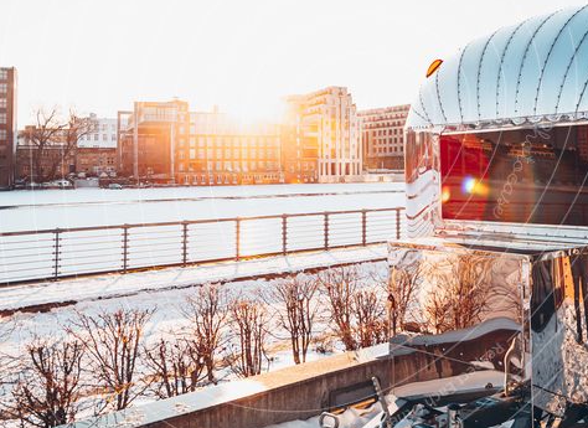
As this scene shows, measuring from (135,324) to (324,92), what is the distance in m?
15.4

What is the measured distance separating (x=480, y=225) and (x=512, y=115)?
0.73 m

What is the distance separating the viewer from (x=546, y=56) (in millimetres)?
2367

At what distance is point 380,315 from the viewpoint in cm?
500

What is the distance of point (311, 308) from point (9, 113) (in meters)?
21.6

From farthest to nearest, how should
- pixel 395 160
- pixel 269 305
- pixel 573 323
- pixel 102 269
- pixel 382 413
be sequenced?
pixel 102 269, pixel 269 305, pixel 395 160, pixel 382 413, pixel 573 323

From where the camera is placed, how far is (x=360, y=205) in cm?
2302

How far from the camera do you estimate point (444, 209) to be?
10.4ft

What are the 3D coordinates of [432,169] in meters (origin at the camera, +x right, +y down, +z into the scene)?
(0.86, -0.28, 3.15)

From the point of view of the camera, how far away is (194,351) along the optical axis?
14.0ft

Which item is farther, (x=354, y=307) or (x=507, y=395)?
(x=354, y=307)

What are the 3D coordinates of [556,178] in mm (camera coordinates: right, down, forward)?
(1390, -187, 2634)

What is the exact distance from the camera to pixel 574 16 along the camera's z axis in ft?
7.78

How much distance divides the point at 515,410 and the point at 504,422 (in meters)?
0.08

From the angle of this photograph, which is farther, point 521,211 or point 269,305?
point 269,305

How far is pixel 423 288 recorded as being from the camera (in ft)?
9.45

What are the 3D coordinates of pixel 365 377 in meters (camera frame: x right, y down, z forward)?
(0.46, 1.03, 3.38)

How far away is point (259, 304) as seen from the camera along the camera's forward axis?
5780mm

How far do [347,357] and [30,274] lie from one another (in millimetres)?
7443

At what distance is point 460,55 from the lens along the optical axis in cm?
291

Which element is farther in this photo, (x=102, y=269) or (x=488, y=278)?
(x=102, y=269)

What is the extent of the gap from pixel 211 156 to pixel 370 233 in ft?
158

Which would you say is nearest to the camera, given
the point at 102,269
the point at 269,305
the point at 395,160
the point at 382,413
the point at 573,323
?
the point at 573,323
